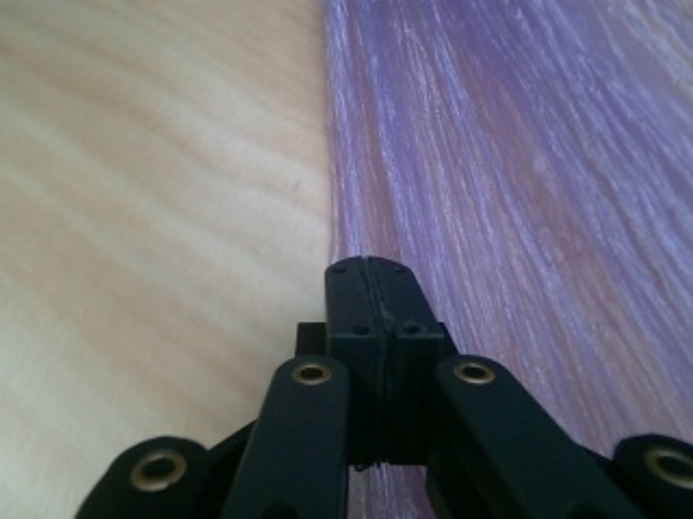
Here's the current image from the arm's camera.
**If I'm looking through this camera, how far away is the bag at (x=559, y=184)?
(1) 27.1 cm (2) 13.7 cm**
2

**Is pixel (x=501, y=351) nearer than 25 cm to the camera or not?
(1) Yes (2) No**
1

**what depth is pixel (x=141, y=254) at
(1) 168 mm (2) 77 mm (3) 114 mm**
3

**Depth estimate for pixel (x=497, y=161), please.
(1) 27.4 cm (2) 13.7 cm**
2

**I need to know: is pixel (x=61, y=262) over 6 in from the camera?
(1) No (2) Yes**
1

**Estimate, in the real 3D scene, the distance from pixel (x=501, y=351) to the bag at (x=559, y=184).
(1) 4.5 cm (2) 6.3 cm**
2

